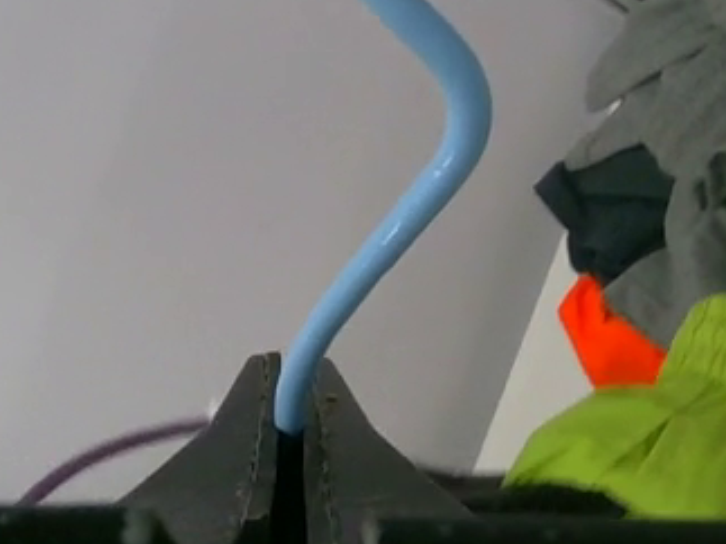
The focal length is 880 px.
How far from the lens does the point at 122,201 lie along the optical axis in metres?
0.781

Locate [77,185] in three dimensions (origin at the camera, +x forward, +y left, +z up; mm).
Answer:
(763, 254, 79)

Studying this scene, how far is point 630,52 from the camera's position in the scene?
67.4cm

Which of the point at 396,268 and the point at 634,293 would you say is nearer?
the point at 634,293

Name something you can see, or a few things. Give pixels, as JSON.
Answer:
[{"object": "light blue plastic hanger", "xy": [385, 264]}]

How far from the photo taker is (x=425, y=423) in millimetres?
935

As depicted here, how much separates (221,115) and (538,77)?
35.6cm

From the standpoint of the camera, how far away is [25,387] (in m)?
0.759

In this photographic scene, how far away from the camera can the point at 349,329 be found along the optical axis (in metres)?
0.889

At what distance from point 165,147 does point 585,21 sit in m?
0.488

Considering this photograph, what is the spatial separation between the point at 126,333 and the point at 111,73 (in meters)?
0.235

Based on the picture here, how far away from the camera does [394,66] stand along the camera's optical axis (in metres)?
0.885

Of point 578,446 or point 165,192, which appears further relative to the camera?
point 165,192

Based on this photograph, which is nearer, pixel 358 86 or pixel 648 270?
pixel 648 270

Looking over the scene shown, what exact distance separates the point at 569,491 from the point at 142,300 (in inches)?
19.83

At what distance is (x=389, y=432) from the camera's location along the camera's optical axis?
91.7 centimetres

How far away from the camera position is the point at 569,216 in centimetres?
71.1

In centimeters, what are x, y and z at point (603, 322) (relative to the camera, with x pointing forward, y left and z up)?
(64.3, -17.0, -3.5)
